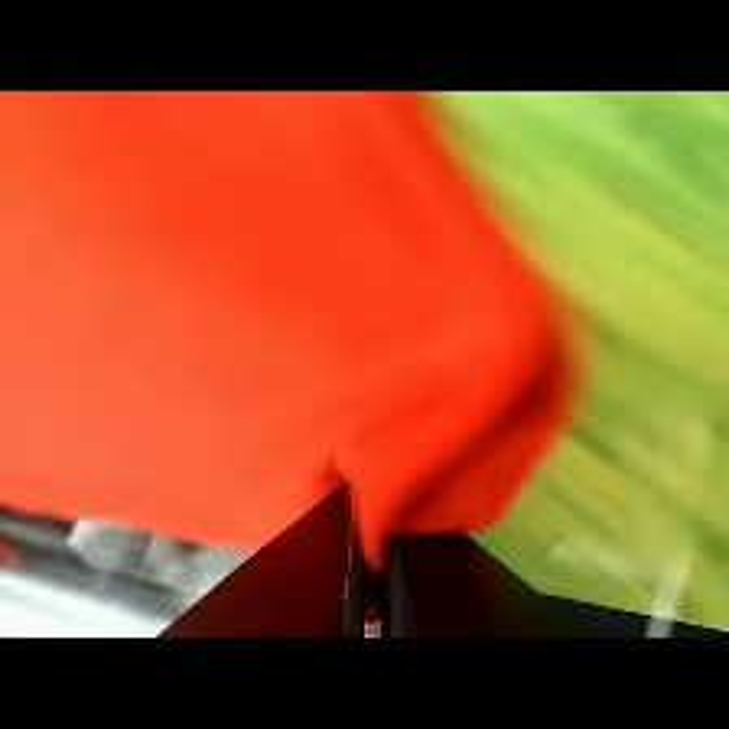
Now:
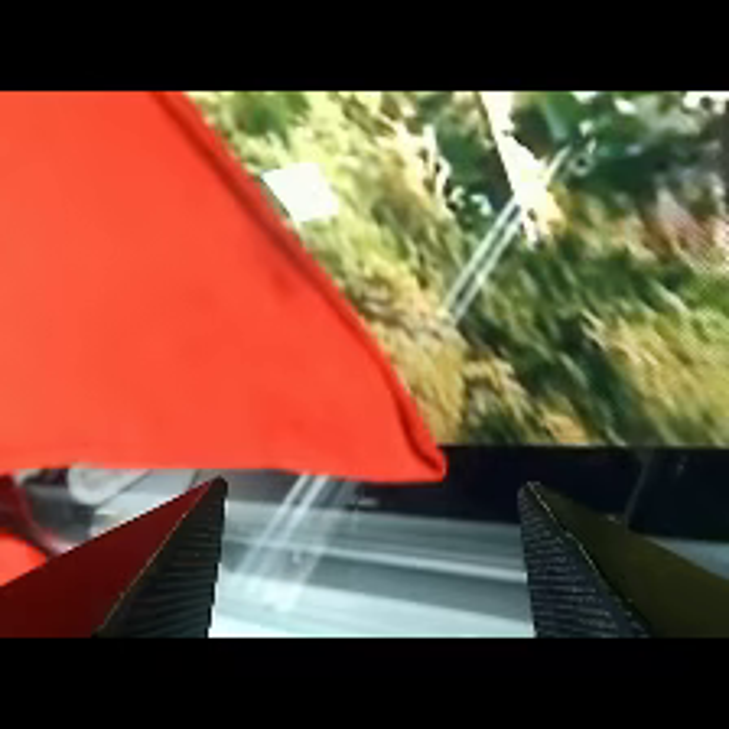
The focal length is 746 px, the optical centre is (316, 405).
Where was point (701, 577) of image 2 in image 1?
on the gripper
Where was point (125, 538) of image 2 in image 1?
on the gripper
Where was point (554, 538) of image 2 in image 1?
on the gripper
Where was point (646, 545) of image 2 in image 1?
on the gripper
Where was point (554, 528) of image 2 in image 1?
on the gripper
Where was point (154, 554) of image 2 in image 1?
on the gripper
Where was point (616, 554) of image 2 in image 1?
on the gripper
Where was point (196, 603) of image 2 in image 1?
on the gripper
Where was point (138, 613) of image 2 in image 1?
on the gripper
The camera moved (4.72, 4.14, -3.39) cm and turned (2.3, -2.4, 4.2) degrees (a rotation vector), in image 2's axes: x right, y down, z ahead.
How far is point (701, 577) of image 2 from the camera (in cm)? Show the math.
Same point in image 1: it moves with the camera, so can't triangulate
Estimated depth ≈ 11.3 cm
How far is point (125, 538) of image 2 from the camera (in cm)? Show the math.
Same point in image 1: it moves with the camera, so can't triangulate
Estimated depth ≈ 12.8 cm
